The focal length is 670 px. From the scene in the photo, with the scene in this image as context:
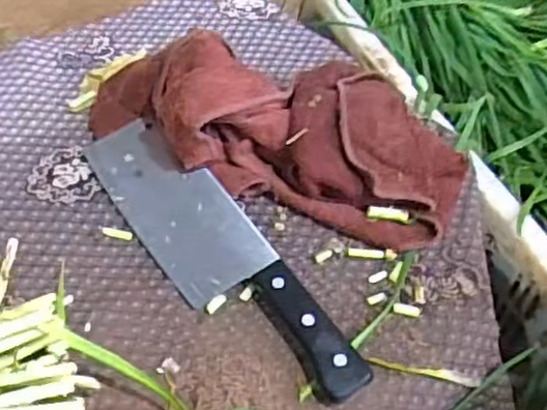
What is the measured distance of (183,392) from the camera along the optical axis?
391 millimetres

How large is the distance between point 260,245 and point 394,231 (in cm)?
9.5

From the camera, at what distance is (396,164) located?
18.81 inches

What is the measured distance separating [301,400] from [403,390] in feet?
0.206

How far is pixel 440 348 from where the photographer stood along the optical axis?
42.1 centimetres

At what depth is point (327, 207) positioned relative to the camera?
0.471 m

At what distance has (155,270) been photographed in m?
0.443

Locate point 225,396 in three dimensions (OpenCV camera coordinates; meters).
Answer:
(-0.028, 0.112, 0.392)

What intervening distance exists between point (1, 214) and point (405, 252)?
0.285 m

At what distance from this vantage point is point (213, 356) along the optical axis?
40.7 cm

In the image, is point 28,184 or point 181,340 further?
point 28,184

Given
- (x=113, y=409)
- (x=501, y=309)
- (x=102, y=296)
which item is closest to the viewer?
(x=113, y=409)

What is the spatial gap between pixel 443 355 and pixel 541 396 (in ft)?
0.571

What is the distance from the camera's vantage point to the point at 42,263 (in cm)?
44.5

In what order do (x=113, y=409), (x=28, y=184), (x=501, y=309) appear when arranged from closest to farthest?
(x=113, y=409) < (x=28, y=184) < (x=501, y=309)

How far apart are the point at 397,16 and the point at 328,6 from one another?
0.270 ft

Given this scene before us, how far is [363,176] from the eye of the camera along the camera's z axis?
47.4 centimetres

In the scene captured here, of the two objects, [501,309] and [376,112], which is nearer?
[376,112]

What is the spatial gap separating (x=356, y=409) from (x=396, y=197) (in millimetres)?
146

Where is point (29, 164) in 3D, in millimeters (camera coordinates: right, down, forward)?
(-186, -31, 500)

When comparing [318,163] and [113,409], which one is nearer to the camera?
[113,409]

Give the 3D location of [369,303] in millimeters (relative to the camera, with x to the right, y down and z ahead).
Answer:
(62, 64, 436)

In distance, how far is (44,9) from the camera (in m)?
1.215
